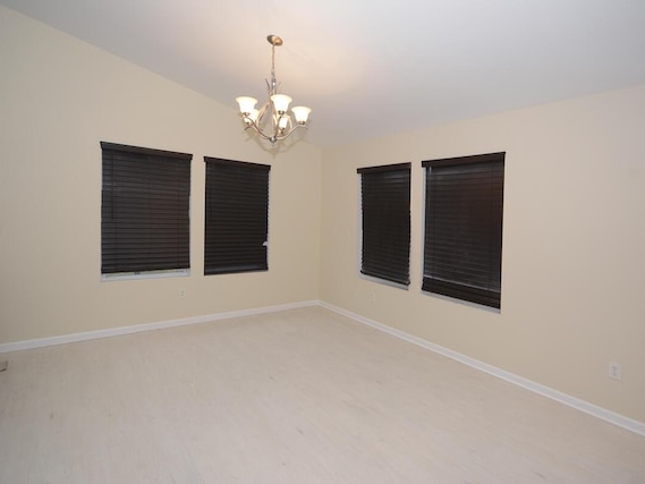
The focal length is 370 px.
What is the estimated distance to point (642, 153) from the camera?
246 cm

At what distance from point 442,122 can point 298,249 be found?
108 inches

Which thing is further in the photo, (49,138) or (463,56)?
(49,138)

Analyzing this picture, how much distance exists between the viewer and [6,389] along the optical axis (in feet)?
9.57

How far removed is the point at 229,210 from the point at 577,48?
3957 mm

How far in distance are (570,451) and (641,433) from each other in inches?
26.1

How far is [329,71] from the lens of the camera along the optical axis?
133 inches

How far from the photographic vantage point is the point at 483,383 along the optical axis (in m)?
3.17

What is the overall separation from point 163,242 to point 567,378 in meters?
4.29

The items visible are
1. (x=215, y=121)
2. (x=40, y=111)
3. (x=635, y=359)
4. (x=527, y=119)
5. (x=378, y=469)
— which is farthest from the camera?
(x=215, y=121)

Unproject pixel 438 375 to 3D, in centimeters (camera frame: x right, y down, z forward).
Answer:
(105, 121, 331)

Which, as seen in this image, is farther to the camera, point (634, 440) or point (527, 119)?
point (527, 119)

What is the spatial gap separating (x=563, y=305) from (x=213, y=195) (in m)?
3.98

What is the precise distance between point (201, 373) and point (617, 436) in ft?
10.3

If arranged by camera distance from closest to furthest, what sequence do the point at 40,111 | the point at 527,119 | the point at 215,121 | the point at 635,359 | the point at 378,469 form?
the point at 378,469 → the point at 635,359 → the point at 527,119 → the point at 40,111 → the point at 215,121

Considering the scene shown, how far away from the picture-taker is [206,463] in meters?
2.11

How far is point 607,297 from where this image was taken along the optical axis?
104 inches

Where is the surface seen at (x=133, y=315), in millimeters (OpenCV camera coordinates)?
(-2187, 852, 4327)

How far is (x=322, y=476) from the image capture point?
2016mm

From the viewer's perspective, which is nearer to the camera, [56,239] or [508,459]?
[508,459]

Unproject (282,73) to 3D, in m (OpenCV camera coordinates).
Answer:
(-0.38, -1.62, 3.56)

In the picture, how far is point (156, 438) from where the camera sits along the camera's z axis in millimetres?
2338

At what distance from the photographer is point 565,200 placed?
2858 millimetres
